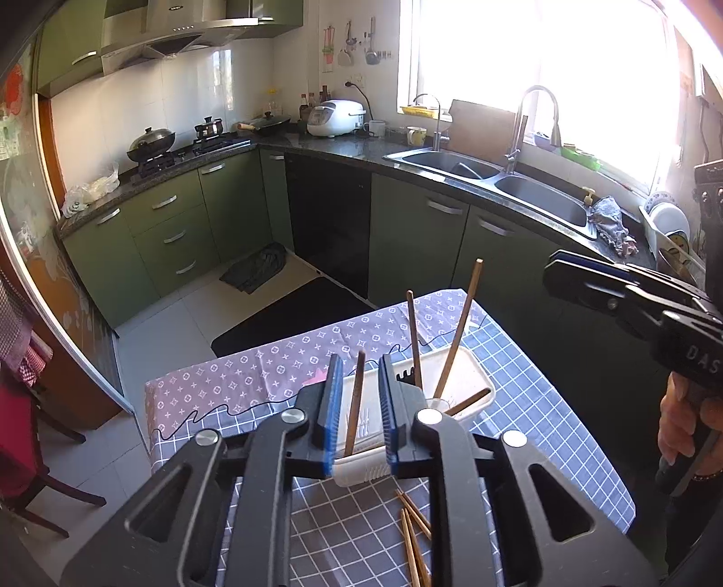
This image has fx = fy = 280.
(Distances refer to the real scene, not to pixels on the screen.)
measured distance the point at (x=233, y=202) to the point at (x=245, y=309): 25.5 in.
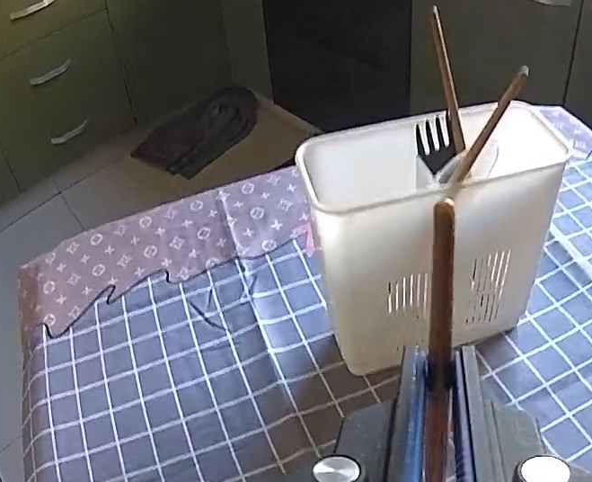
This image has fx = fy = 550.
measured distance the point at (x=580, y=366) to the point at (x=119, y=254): 15.7 in.
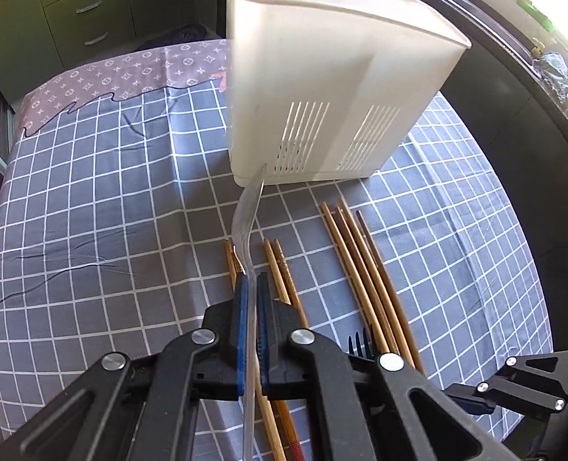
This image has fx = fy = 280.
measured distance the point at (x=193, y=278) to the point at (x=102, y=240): 3.2 in.
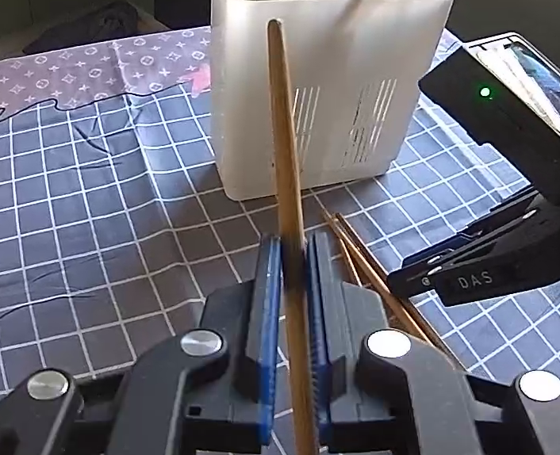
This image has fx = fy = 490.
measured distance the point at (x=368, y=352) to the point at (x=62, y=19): 78.1 in.
